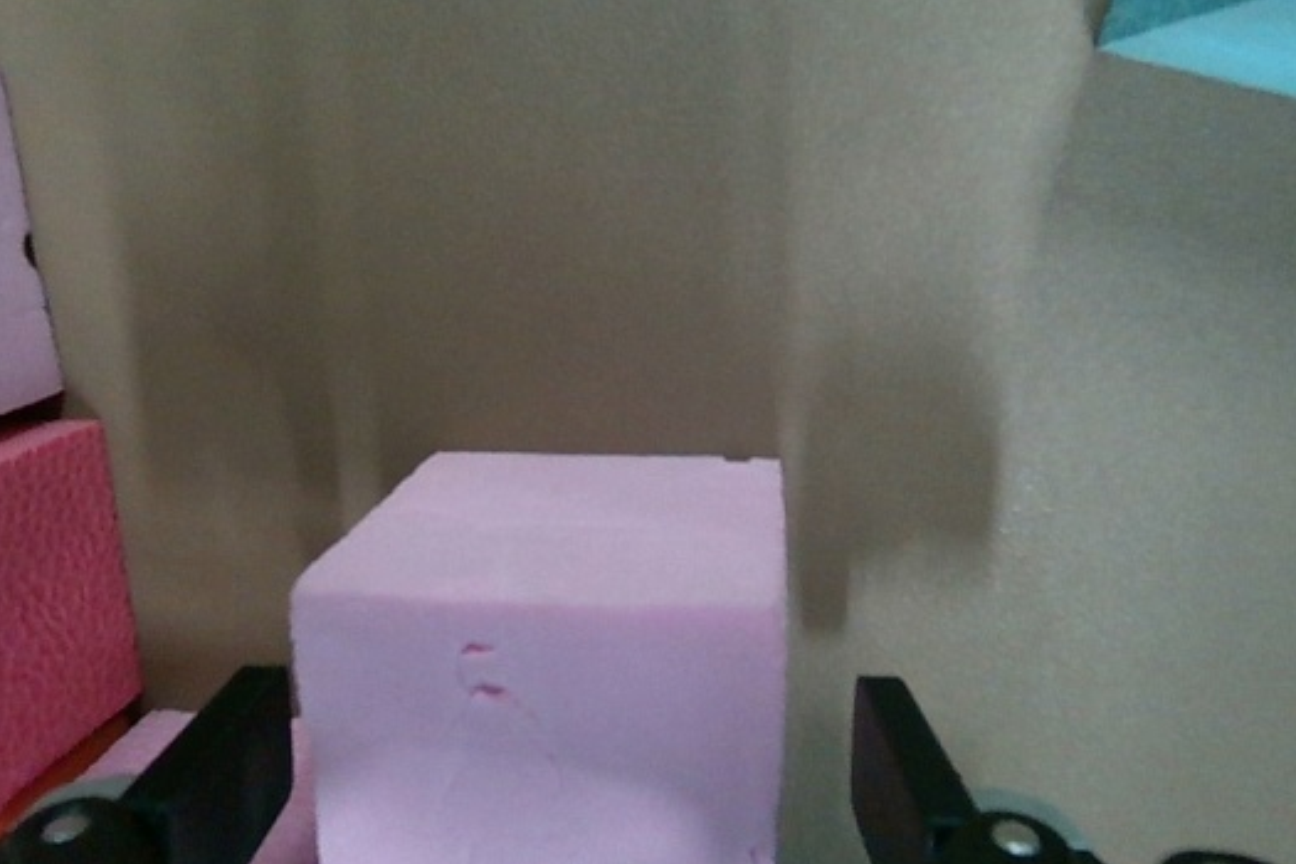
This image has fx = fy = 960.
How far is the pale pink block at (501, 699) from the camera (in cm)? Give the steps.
Real size ~ 6.0 cm
Edge pixels: (299, 699), (781, 699)
Size in pixels = 781 - 299 = 482 px
Distance = focal length * real size / size in pixels = 960 * 6.0 / 482 = 12.0 cm
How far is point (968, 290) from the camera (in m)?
0.158
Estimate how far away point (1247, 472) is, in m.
0.157
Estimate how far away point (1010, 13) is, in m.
0.148
